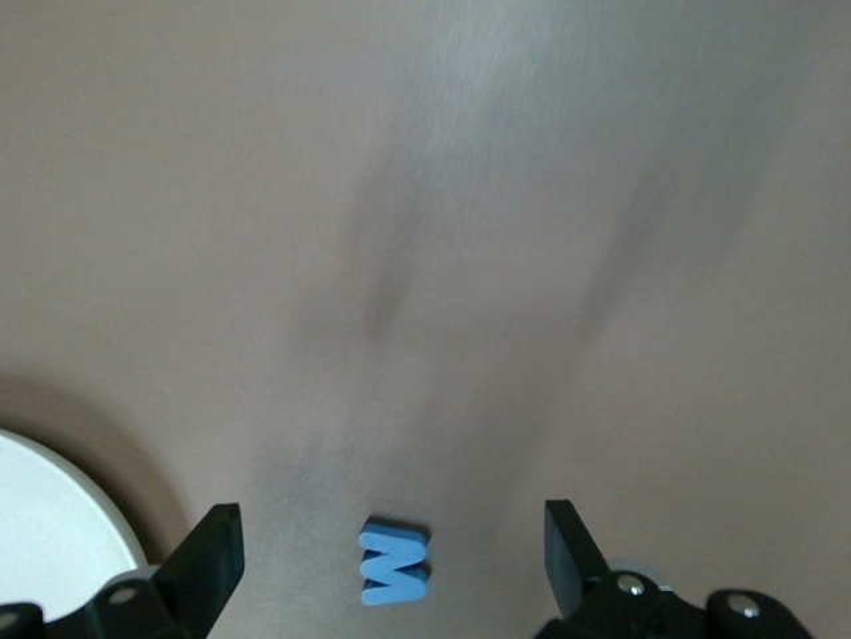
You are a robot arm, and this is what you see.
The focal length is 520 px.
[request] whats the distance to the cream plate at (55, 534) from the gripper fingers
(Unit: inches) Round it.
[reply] Around 8 in
